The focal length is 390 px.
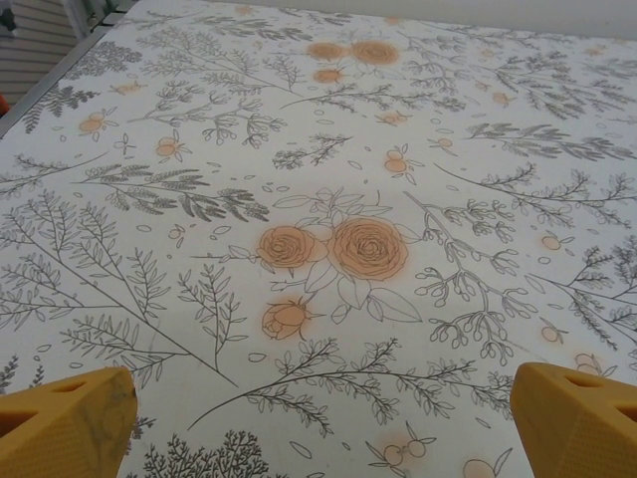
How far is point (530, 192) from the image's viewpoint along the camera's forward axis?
22.7 cm

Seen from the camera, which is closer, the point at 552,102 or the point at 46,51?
the point at 552,102

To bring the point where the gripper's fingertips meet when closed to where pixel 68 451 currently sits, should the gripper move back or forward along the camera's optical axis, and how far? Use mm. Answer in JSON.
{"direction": "back", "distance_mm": 22}

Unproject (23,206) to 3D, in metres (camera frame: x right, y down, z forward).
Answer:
(-0.157, -0.018, 0.209)

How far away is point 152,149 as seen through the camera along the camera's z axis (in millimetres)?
241

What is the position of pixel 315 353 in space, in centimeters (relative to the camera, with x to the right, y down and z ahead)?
(0.0, 4.8, 16.4)

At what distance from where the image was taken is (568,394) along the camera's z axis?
0.242ft

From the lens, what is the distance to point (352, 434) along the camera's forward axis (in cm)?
14.5

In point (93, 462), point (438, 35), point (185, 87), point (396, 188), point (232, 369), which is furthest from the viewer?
point (438, 35)

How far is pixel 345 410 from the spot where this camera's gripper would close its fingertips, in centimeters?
6.5

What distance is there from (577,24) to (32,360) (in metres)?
0.51

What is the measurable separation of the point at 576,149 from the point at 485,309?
0.15 m

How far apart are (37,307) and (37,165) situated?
101mm

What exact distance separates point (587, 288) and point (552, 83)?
0.19 meters

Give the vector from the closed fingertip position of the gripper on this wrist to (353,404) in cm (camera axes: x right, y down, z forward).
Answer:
(1.3, 2.9, 5.8)

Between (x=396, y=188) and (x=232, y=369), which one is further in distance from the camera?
(x=396, y=188)

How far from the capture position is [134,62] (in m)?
0.30

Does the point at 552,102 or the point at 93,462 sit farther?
the point at 552,102

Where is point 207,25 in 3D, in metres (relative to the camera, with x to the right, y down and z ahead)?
(-0.095, -0.190, 0.346)

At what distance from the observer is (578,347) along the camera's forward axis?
168 millimetres

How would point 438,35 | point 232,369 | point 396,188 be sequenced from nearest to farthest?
point 232,369 < point 396,188 < point 438,35

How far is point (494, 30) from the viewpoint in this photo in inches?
14.13

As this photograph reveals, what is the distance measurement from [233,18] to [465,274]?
0.31 metres

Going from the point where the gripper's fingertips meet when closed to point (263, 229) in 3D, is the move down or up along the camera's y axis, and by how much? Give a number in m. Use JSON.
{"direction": "up", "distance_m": 0.040}

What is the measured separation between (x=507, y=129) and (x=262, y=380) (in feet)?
0.74

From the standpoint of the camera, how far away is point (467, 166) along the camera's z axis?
0.785ft

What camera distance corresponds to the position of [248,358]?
161 mm
